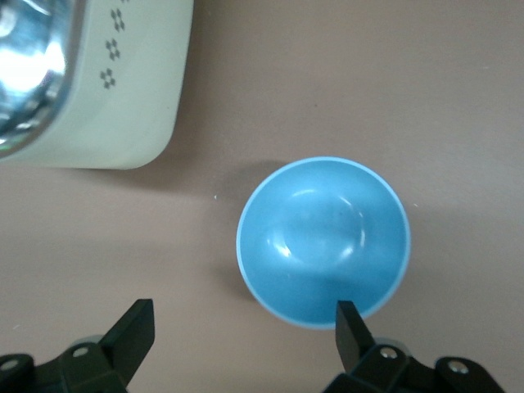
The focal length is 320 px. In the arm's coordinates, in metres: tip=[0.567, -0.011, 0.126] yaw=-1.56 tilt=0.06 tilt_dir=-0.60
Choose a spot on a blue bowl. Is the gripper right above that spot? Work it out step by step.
Blue bowl: at (322, 233)
Spot straight below the gripper: (248, 274)
Error right in the picture ~ 0.067 m
Error up in the picture ~ 0.025 m
Picture right, in the arm's axes = (cos(yaw), sin(yaw)) = (cos(-1.56), sin(-1.56)) = (0.011, -1.000)
Picture up, in the arm's axes = (-sin(yaw), cos(yaw)) = (1.000, 0.011)
Move = error right * picture right + error up * picture up = 0.067 * (0.011, -1.000) + 0.025 * (1.000, 0.011) = (0.026, -0.067) m
New position = tip + move = (0.567, -0.011) + (0.026, -0.067) = (0.593, -0.078) m
Distance to move = sqrt(0.026**2 + (-0.067)**2) = 0.072 m
Lined up (within 0.02 m)? 0.072 >= 0.02, so no
